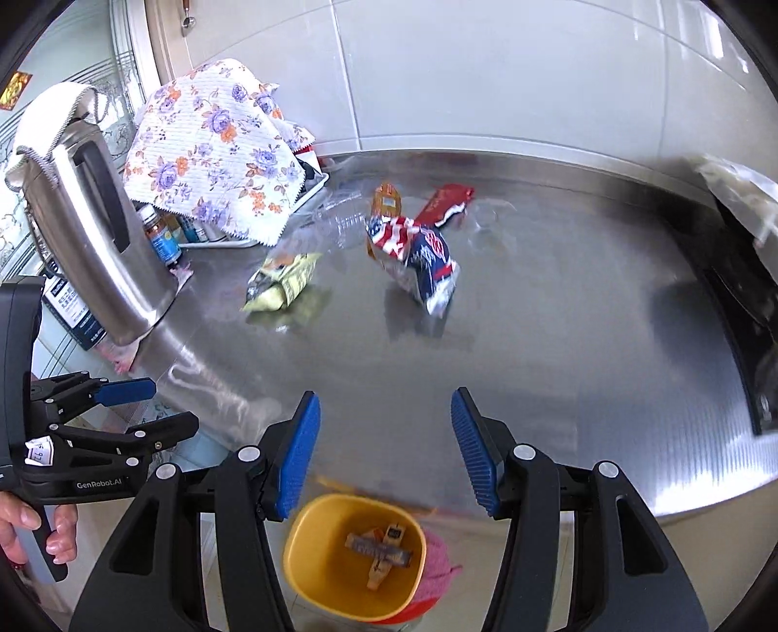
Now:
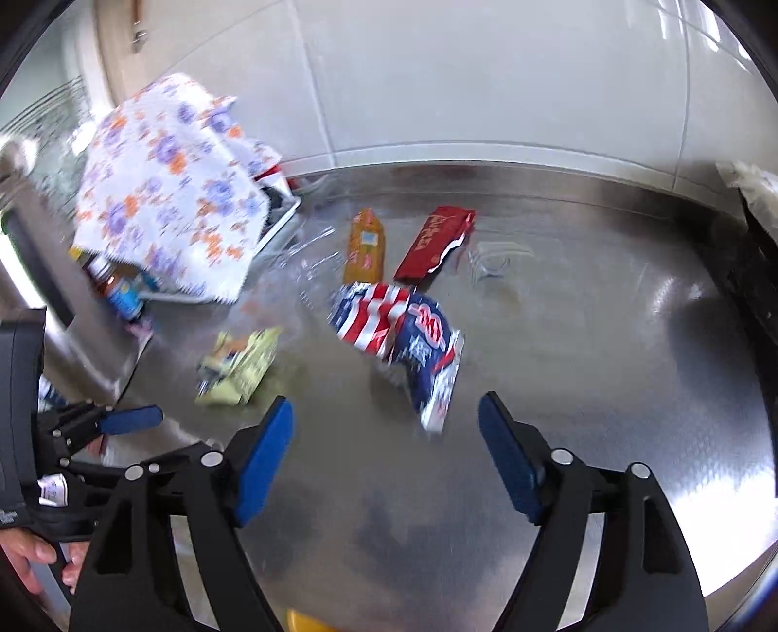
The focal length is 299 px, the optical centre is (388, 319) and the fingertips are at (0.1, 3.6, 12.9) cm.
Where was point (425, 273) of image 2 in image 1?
[432, 226]
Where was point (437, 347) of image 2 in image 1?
[440, 257]
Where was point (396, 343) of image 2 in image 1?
[411, 251]
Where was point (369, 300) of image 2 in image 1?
[393, 224]
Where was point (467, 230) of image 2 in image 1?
[467, 201]
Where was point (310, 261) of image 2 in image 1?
[340, 217]
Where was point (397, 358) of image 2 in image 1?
[411, 261]
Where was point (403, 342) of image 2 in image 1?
[416, 249]
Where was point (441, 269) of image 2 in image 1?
[445, 226]
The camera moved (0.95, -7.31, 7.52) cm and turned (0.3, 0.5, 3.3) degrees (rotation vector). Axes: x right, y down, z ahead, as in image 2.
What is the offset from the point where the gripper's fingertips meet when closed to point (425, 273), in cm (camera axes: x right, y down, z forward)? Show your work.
In image 1: (432, 226)
Lens distortion: too large to triangulate
Estimated depth ~ 28.3 cm
Right of the camera = (x - centre x) * depth / focal length = (425 - 388) * 28.3 / 299 = 3.5 cm
Down from the camera = (y - centre y) * depth / focal length = (273 - 319) * 28.3 / 299 = -4.4 cm
Offset = (right, down, depth) - fingertips = (3.5, -4.4, 28.3) - (0.1, 3.6, 12.9) = (3.4, -8.0, 15.4) cm
Between the fingers? no
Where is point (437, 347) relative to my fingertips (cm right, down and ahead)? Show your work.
In image 1: (440, 257)
Lens distortion: small
Corrected for the turn = (440, 257) rotated by (-0.3, -0.5, -3.3) degrees = (434, 256)
Shift in y = 256 - 347 = -91 px
Pixels from centre = 256 - 319 = -63 px
Depth = (focal length * move down - pixels from centre * move ahead) / shift = (299 * (-7.31) - (-63) * 7.52) / (-91) = (-2185.69 - (-473.76)) / (-91) = -1711.93 / (-91) = 18.8 cm
Right of the camera = (x - centre x) * depth / focal length = (437 - 388) * 18.8 / 299 = 3.1 cm
Down from the camera = (y - centre y) * depth / focal length = (347 - 319) * 18.8 / 299 = 1.8 cm
Offset = (right, down, depth) - fingertips = (3.1, 1.8, 18.8) - (0.1, 3.6, 12.9) = (3.0, -1.8, 5.9) cm
Between the fingers? no
